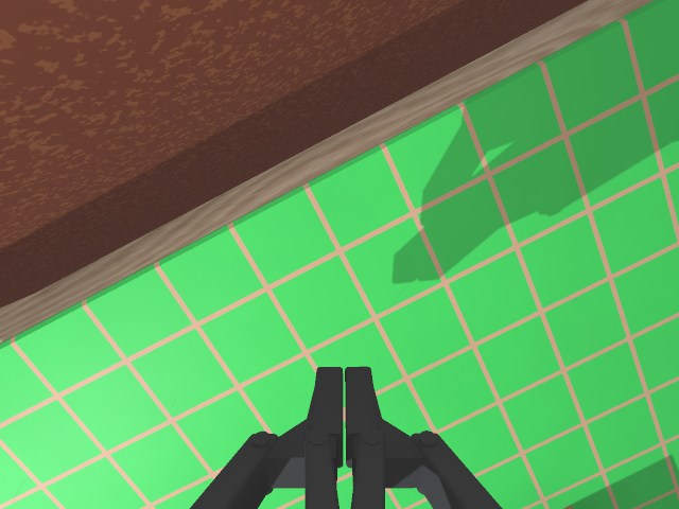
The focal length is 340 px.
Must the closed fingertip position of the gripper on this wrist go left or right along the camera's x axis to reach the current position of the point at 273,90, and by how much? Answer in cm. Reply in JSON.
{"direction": "left", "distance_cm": 4.9}

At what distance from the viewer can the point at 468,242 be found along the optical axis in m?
0.158

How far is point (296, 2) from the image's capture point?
0.143 m

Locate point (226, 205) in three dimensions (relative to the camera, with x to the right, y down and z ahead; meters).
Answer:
(-0.307, -0.134, 0.937)

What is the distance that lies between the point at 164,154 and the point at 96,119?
0.380ft

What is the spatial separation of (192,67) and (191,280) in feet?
0.308

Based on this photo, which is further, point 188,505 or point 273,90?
point 273,90

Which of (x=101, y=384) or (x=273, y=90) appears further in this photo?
(x=273, y=90)

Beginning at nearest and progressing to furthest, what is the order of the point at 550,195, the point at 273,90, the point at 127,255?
the point at 550,195, the point at 273,90, the point at 127,255

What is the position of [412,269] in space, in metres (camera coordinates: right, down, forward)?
(0.033, 0.007, 0.159)

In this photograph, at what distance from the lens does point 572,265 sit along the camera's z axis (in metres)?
0.164

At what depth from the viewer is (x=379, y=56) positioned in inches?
12.31

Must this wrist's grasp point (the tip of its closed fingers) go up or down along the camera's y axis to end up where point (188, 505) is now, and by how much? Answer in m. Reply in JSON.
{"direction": "down", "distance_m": 0.083}

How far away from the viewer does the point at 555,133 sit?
149 millimetres

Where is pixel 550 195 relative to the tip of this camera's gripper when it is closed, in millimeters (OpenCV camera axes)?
(93, -73, 28)

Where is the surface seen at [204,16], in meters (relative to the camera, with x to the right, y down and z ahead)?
(-0.047, -0.083, 0.120)

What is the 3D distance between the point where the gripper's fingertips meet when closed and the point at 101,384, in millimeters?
117

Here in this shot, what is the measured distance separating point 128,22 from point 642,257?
0.754ft

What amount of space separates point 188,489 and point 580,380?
21.0 centimetres

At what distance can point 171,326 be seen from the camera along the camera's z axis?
0.156 meters

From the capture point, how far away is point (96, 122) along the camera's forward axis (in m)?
0.156

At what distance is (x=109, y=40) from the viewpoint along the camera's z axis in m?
0.107

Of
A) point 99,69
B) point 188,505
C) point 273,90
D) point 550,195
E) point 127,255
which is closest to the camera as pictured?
point 99,69

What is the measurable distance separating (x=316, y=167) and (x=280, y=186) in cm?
11.1

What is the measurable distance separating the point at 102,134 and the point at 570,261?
0.774 feet

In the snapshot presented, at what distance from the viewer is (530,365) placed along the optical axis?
17.5cm
